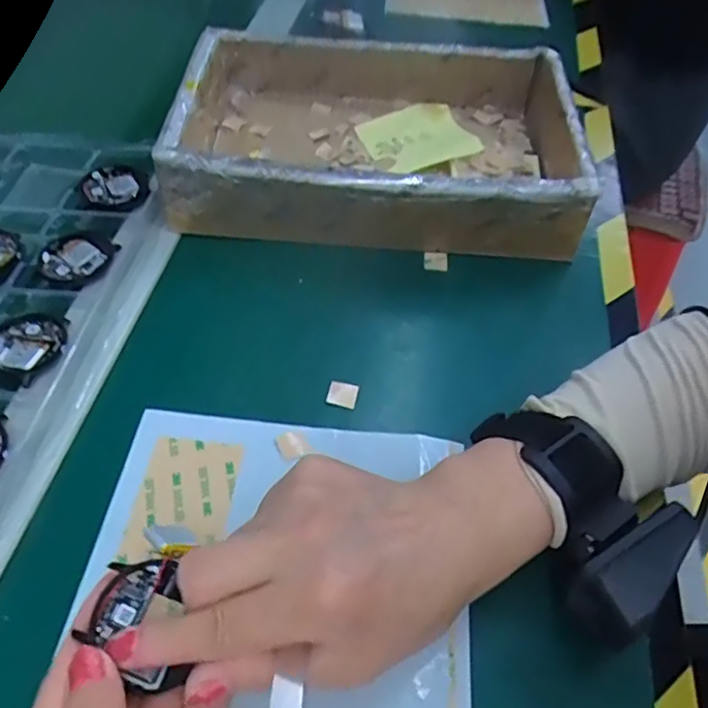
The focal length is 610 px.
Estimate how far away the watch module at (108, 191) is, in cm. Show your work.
Endpoints: (77, 186), (149, 190)
True size ≈ 5.0 cm
Size in the image = √((149 − 77)² + (190 − 186)²) = 72 px
Depth = focal length × true size / size in the image = 610 × 5.0 / 72 = 42.4 cm
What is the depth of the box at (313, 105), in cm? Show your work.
Endpoints: (152, 150), (598, 178)
True size ≈ 31.9 cm
Size in the image = √((598 − 152)² + (178 − 150)²) = 447 px
Depth = focal length × true size / size in the image = 610 × 31.9 / 447 = 43.5 cm
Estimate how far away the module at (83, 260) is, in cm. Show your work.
Endpoints: (40, 251), (118, 250)
True size ≈ 4.8 cm
Size in the image = √((118 − 40)² + (251 − 250)²) = 78 px
Depth = focal length × true size / size in the image = 610 × 4.8 / 78 = 37.5 cm
